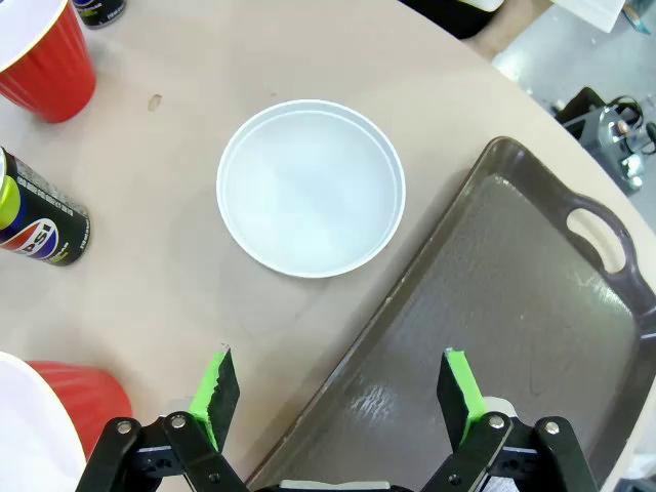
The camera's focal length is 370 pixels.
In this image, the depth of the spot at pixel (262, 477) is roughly 0.22 m.
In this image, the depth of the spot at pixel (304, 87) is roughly 0.28 m.
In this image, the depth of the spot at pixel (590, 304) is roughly 0.28 m.
